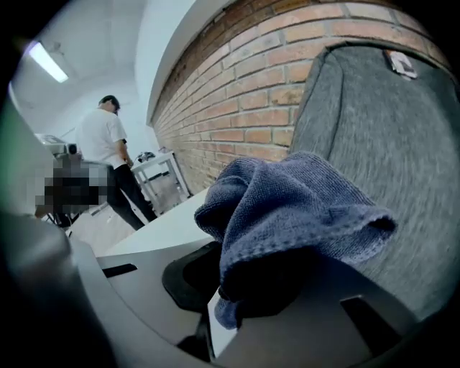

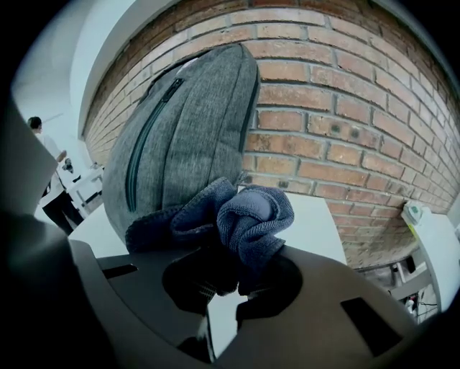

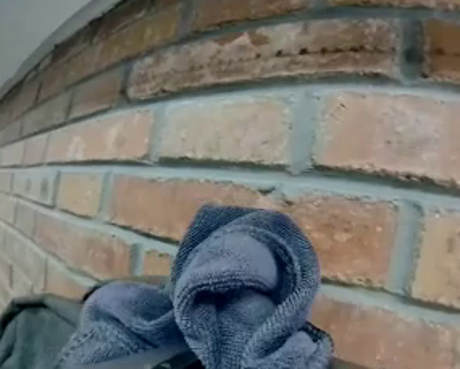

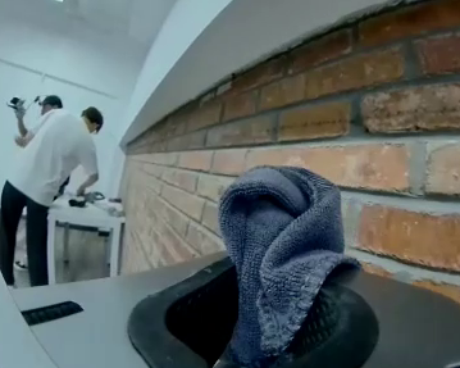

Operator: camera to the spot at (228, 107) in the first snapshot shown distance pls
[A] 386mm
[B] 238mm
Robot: A
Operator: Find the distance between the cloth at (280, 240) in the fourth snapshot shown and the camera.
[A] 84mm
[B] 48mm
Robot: A
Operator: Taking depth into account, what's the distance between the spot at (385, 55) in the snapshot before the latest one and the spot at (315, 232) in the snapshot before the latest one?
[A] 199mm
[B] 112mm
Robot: B
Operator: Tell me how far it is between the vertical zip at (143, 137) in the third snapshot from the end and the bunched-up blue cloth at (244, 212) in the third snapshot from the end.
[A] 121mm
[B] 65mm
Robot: A
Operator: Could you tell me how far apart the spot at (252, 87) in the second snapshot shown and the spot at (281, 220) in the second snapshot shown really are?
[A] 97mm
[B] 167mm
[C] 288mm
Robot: B
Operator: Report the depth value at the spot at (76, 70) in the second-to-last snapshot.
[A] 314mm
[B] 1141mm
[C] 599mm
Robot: A
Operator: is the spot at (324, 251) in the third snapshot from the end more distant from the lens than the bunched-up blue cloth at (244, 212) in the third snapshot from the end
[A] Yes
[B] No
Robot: A
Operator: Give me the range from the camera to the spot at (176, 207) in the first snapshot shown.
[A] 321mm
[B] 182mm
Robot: A
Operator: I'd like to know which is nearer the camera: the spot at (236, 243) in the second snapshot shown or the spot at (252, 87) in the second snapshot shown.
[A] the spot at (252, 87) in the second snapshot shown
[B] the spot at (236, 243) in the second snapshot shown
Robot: B
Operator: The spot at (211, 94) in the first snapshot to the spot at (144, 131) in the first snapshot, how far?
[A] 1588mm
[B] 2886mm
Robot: B
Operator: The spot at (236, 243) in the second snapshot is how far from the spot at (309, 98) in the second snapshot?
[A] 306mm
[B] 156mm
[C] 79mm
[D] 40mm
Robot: A
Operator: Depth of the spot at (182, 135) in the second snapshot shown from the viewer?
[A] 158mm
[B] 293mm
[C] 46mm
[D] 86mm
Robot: D
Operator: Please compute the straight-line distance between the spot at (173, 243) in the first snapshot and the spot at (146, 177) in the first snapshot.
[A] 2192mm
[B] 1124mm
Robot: A
